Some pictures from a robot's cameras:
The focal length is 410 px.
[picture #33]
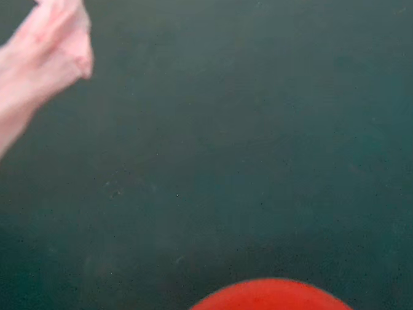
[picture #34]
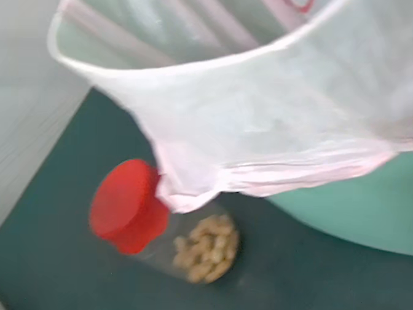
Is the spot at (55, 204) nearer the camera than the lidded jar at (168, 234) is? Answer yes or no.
no
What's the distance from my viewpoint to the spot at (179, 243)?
Around 14.7 in.
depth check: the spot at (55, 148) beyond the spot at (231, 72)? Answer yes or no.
yes
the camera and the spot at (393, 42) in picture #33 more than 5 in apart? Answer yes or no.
yes
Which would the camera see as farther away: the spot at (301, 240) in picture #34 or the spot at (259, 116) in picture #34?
The spot at (301, 240) in picture #34 is the farther one.
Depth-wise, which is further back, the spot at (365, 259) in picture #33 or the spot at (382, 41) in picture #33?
The spot at (382, 41) in picture #33 is further.
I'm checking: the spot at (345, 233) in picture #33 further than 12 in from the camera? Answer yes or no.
no
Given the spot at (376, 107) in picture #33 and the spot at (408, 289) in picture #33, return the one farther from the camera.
The farther one is the spot at (376, 107) in picture #33.
